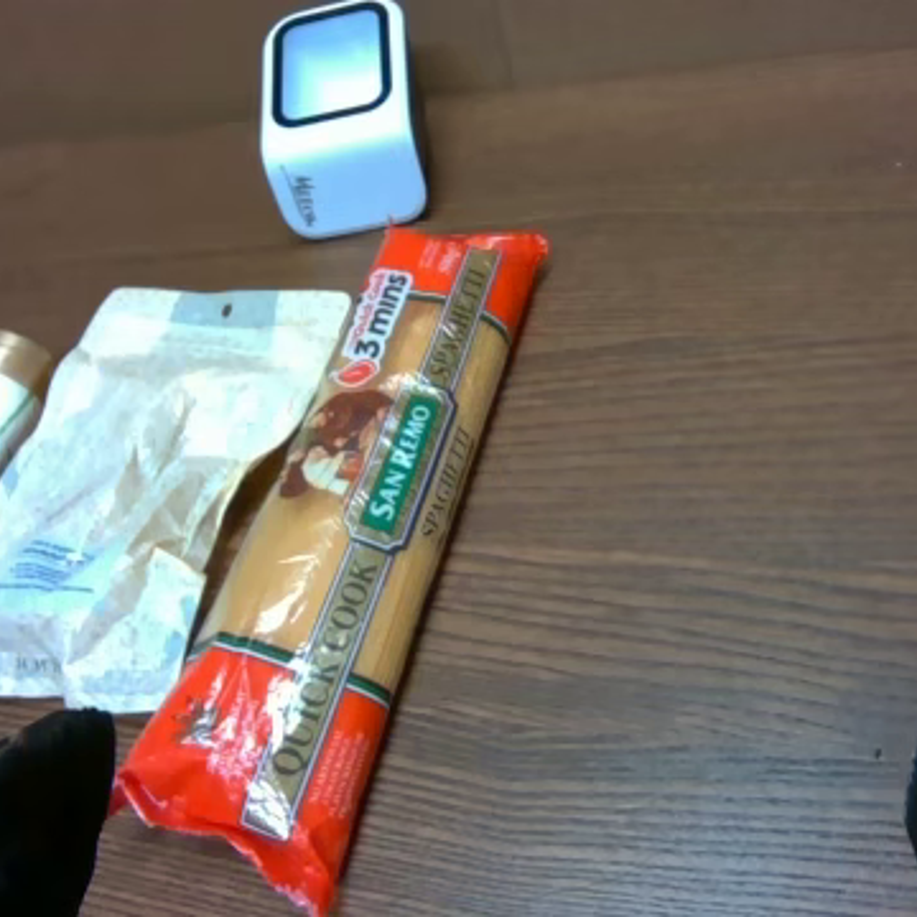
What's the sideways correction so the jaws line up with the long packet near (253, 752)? Left: 0.082 meters.
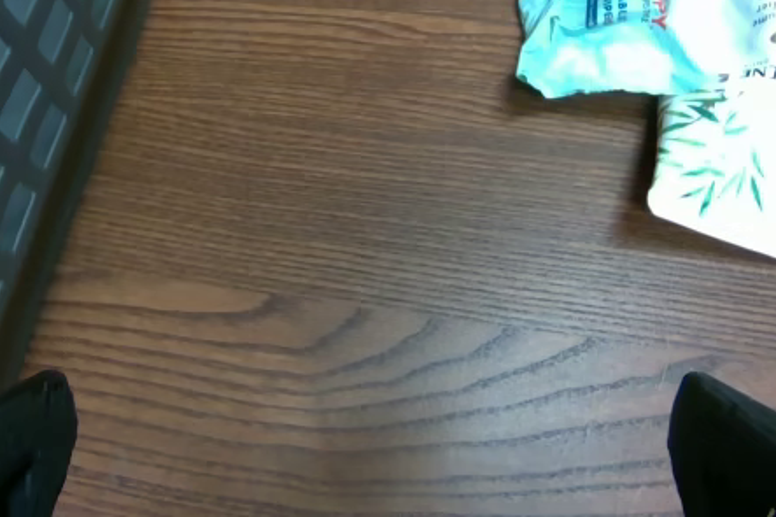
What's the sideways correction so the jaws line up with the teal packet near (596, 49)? Right: 0.102 meters.
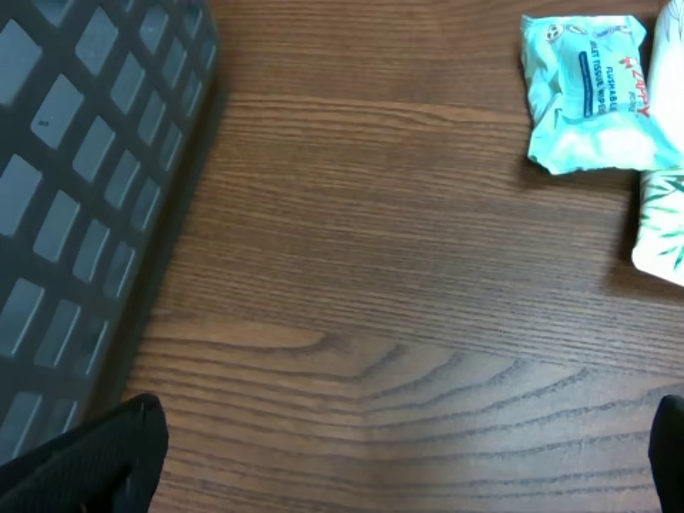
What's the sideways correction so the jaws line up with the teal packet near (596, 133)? Right: 0.106 meters.
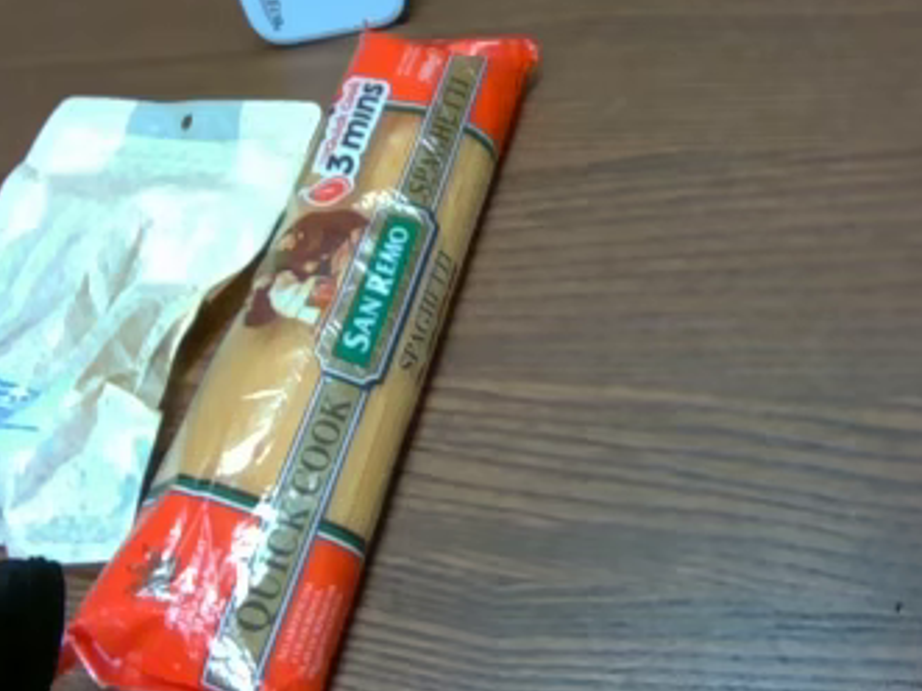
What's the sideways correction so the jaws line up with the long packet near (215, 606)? Left: 0.082 meters.
